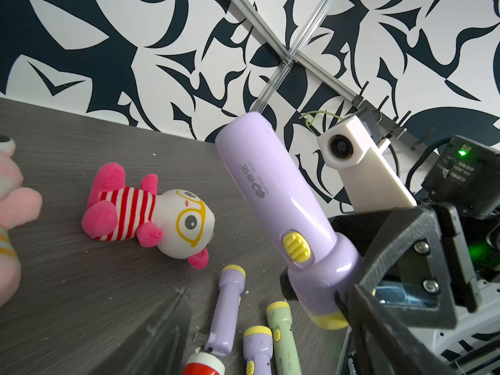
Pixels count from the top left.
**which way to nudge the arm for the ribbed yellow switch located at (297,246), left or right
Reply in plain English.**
For alignment with the ribbed yellow switch located at (297,246), the direction of travel is right.

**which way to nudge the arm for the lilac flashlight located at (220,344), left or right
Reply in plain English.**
For alignment with the lilac flashlight located at (220,344), the direction of travel is left.

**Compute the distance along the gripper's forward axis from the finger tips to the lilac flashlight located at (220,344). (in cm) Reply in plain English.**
To be level with the lilac flashlight located at (220,344), the gripper must still advance 9.5cm.

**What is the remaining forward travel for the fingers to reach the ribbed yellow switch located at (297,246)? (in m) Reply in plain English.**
The remaining forward travel before the fingers are even with the ribbed yellow switch located at (297,246) is 0.021m.

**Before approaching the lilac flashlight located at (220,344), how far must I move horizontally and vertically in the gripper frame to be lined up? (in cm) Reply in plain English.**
In the gripper frame, pointing the fingers straight at the lilac flashlight located at (220,344) calls for a shift of 6.2cm left and 22.2cm down.

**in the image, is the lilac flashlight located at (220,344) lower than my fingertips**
Yes.

